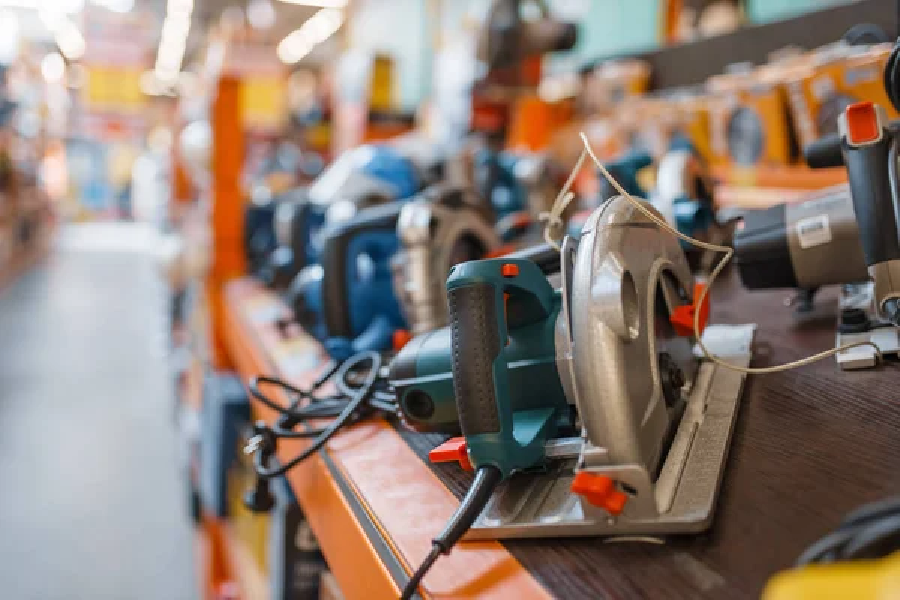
What's the real length of the circular saw handle seen at (x=485, y=345), longest dimension, in centimeters? Leave out the unit. 16
